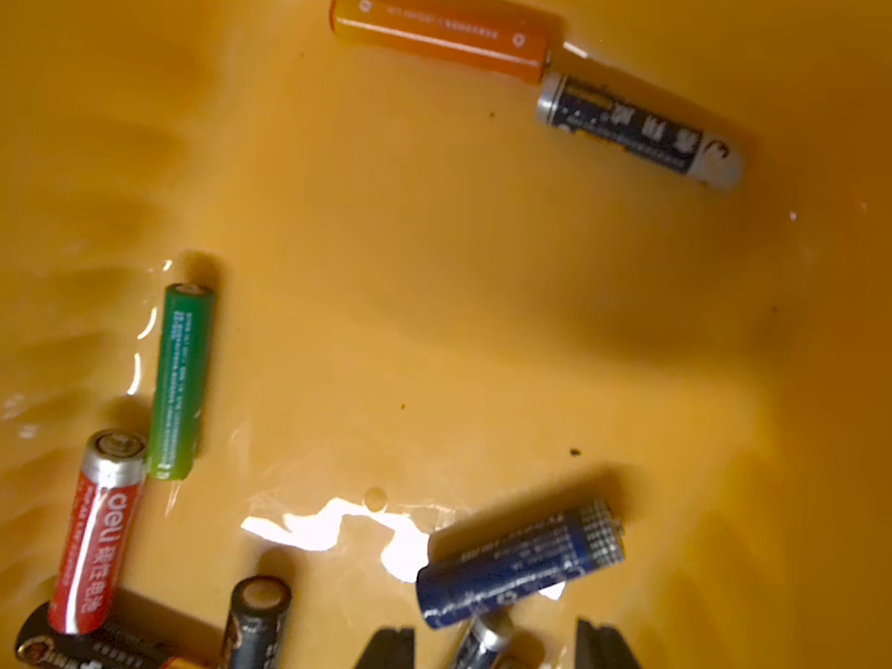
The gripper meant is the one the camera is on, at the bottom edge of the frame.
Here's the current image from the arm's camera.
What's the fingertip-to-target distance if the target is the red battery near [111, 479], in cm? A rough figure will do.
10cm

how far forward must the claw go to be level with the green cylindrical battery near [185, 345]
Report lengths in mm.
56mm

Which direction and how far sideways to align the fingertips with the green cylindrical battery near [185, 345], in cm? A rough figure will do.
7cm left

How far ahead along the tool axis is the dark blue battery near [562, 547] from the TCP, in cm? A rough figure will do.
4cm

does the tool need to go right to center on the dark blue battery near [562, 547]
yes

